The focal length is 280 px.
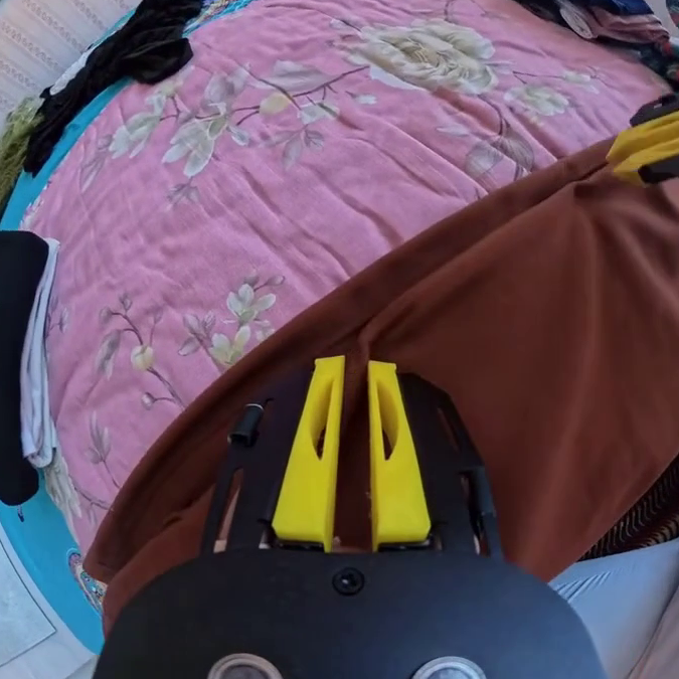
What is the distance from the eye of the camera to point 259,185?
0.816 ft

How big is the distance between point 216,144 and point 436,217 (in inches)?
10.13

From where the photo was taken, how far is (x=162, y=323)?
0.790ft

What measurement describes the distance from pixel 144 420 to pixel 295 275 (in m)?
0.206

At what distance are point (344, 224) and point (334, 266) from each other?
3.9cm

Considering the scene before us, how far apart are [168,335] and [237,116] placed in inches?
10.45

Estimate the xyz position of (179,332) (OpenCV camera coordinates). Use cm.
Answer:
(-14.6, -0.8, 23.6)

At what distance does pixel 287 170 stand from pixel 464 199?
167 mm

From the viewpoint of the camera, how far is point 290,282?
0.226 meters

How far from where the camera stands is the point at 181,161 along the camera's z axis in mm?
269

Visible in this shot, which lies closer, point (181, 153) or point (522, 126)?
point (522, 126)

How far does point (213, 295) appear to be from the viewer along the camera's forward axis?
23.5cm

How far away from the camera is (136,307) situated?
0.820 ft

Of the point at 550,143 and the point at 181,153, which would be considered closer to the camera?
the point at 550,143

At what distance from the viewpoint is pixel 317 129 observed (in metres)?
0.251

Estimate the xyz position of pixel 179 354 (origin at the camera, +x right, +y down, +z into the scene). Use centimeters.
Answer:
(-14.5, 1.2, 23.4)

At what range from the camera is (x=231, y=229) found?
0.800 feet

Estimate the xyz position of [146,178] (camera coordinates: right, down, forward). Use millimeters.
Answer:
(-242, -202, 274)

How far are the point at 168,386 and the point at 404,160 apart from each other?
301 millimetres

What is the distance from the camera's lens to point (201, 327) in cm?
23.2
